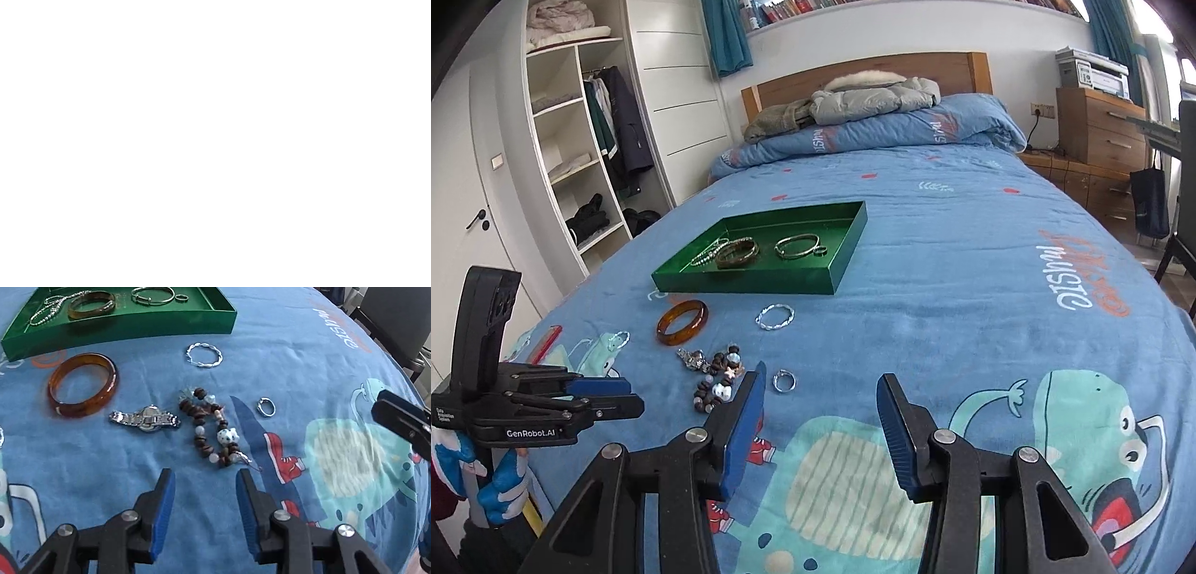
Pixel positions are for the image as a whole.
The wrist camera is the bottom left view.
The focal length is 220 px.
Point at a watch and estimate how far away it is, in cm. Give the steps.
Pixel: (145, 419)
Opposite edges: (143, 408), (146, 432)
Size in the image = √((146 − 143)² + (432 − 408)²) = 24 px
Actual size ≈ 2.1 cm
Distance from the camera = focal length × actual size ÷ size in the image = 220 × 2.1 ÷ 24 = 19.2 cm
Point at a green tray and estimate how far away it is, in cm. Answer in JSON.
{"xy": [123, 333], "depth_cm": 22.5}
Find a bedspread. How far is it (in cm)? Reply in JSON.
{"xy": [280, 346], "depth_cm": 28.0}
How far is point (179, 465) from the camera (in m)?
0.17
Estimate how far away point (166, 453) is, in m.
0.17
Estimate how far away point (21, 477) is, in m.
0.13
